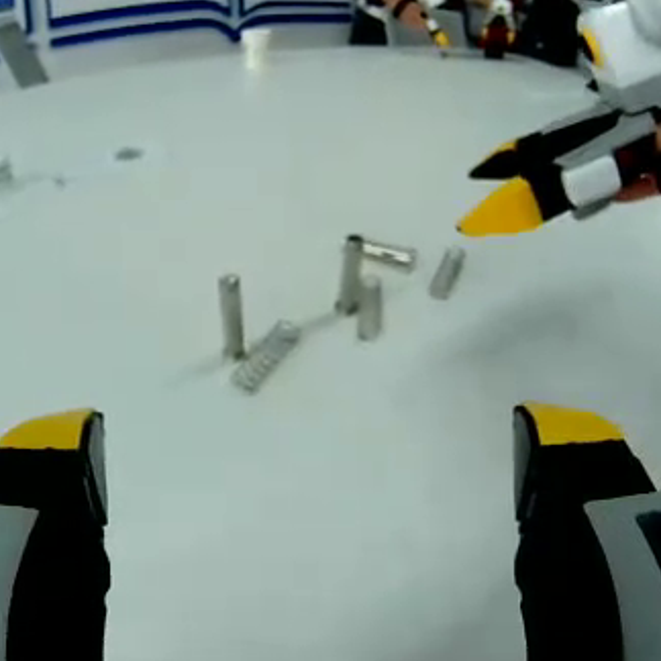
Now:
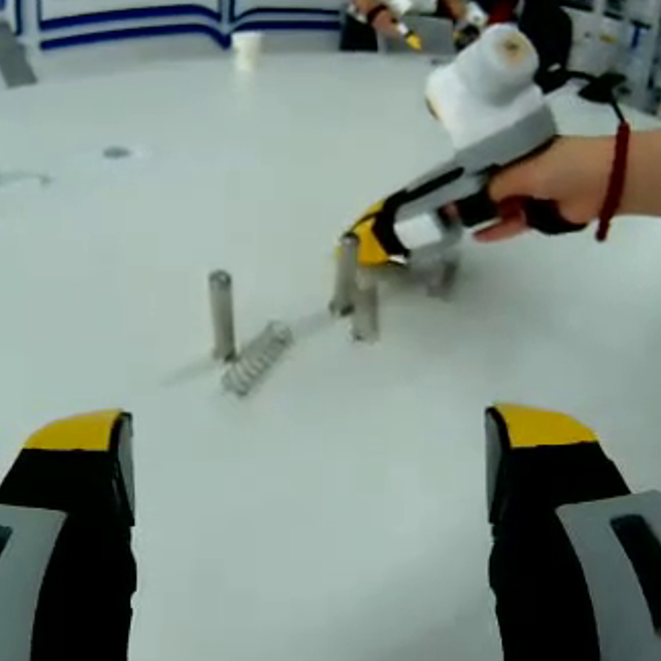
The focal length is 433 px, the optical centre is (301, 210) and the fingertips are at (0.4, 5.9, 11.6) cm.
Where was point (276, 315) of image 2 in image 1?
[284, 314]
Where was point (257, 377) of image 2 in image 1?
[265, 375]
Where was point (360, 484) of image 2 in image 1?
[364, 478]
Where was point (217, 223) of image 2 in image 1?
[227, 225]
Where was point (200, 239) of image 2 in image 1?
[211, 241]
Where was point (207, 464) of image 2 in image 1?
[215, 458]
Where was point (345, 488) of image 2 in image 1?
[350, 481]
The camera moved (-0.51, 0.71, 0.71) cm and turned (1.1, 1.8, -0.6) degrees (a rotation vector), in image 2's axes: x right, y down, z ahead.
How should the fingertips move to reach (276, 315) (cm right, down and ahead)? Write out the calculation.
Match in image 1: (284, 314)
Lens distortion: small
Without the rotation = (284, 314) rotated by (-1.1, -1.8, 0.6) degrees = (269, 323)
Disparity in y = 323 - 315 = 8 px, too small to triangulate
Depth by eye: about 27.5 cm
Right of the camera = (x - centre x) * depth / focal length = (276 - 301) * 27.5 / 433 = -1.6 cm
Down from the camera = (y - centre y) * depth / focal length = (315 - 210) * 27.5 / 433 = 6.7 cm
Offset = (right, down, depth) - fingertips = (-1.6, 6.7, 27.5) - (0.4, 5.9, 11.6) = (-2.0, 0.8, 15.9) cm
Is that point where the fingertips would close? no
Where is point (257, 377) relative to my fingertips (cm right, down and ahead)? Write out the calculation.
Match in image 1: (265, 375)
Lens distortion: small
Without the rotation = (265, 375) rotated by (-1.1, -1.8, 0.6) degrees = (249, 385)
Disparity in x = 249 - 257 = -8 px, too small to triangulate
Depth by eye: about 22.8 cm
Right of the camera: about -2.5 cm
Down from the camera: about 9.3 cm
Offset = (right, down, depth) - fingertips = (-2.5, 9.3, 22.8) - (0.4, 5.9, 11.6) = (-2.9, 3.4, 11.2) cm
Is that point where the fingertips would close? no
